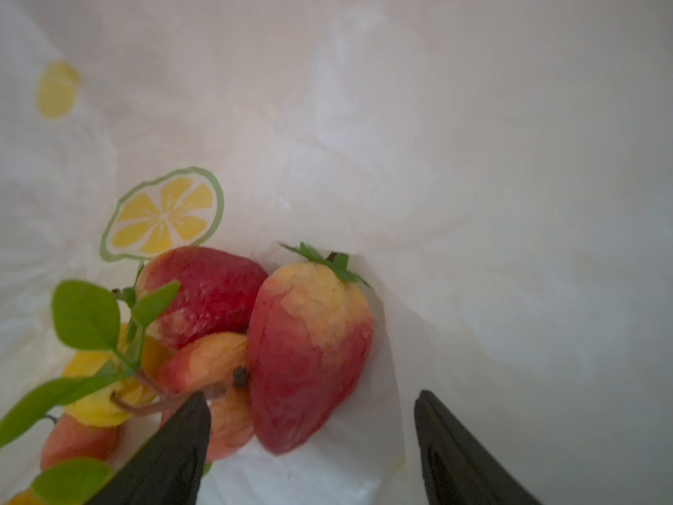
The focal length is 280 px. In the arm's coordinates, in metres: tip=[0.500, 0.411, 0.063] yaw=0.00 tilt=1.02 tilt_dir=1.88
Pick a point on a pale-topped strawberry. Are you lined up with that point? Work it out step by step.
Pale-topped strawberry: at (309, 349)
Spot straight below the gripper: (328, 406)
Gap right in the image ~ 0.000 m
Gap up in the image ~ 0.017 m
Image right, in the arm's axes = (cos(yaw), sin(yaw)) = (cos(0.00), sin(0.00)) = (1.000, 0.000)
Image up, in the arm's axes = (-sin(yaw), cos(yaw)) = (0.000, 1.000)
Move = gap right * image right + gap up * image up = 0.000 * (1.000, 0.000) + 0.017 * (0.000, 1.000) = (0.000, 0.017) m
New position = tip + move = (0.500, 0.411) + (0.000, 0.017) = (0.500, 0.428) m
Length of the move = sqrt(0.000**2 + 0.017**2) = 0.017 m
Lined up (within 0.02 m)? 0.017 < 0.02, so yes
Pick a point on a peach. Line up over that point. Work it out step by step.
Peach: at (205, 363)
Spot straight below the gripper: (328, 406)
Gap right in the image ~ -0.052 m
Gap up in the image ~ 0.016 m
Image right, in the arm's axes = (cos(yaw), sin(yaw)) = (cos(0.00), sin(0.00)) = (1.000, 0.000)
Image up, in the arm's axes = (-sin(yaw), cos(yaw)) = (0.000, 1.000)
Move = gap right * image right + gap up * image up = -0.052 * (1.000, 0.000) + 0.016 * (0.000, 1.000) = (-0.052, 0.016) m
New position = tip + move = (0.500, 0.411) + (-0.052, 0.016) = (0.448, 0.427) m
Length of the move = sqrt((-0.052)**2 + 0.016**2) = 0.054 m
Already lined up (within 0.02 m)? 0.054 >= 0.02, so no
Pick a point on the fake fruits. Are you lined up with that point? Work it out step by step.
Fake fruits: at (213, 301)
Spot straight below the gripper: (328, 406)
Gap right in the image ~ -0.055 m
Gap up in the image ~ 0.043 m
Image right, in the arm's axes = (cos(yaw), sin(yaw)) = (cos(0.00), sin(0.00)) = (1.000, 0.000)
Image up, in the arm's axes = (-sin(yaw), cos(yaw)) = (0.000, 1.000)
Move = gap right * image right + gap up * image up = -0.055 * (1.000, 0.000) + 0.043 * (0.000, 1.000) = (-0.055, 0.043) m
New position = tip + move = (0.500, 0.411) + (-0.055, 0.043) = (0.445, 0.454) m
Length of the move = sqrt((-0.055)**2 + 0.043**2) = 0.070 m
Lined up (within 0.02 m)? 0.070 >= 0.02, so no
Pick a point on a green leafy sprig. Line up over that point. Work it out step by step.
Green leafy sprig: at (86, 314)
Spot straight below the gripper: (328, 406)
Gap right in the image ~ -0.078 m
Gap up in the image ~ 0.030 m
Image right, in the arm's axes = (cos(yaw), sin(yaw)) = (cos(0.00), sin(0.00)) = (1.000, 0.000)
Image up, in the arm's axes = (-sin(yaw), cos(yaw)) = (0.000, 1.000)
Move = gap right * image right + gap up * image up = -0.078 * (1.000, 0.000) + 0.030 * (0.000, 1.000) = (-0.078, 0.030) m
New position = tip + move = (0.500, 0.411) + (-0.078, 0.030) = (0.422, 0.441) m
Length of the move = sqrt((-0.078)**2 + 0.030**2) = 0.084 m
Already lined up (within 0.02 m)? 0.084 >= 0.02, so no
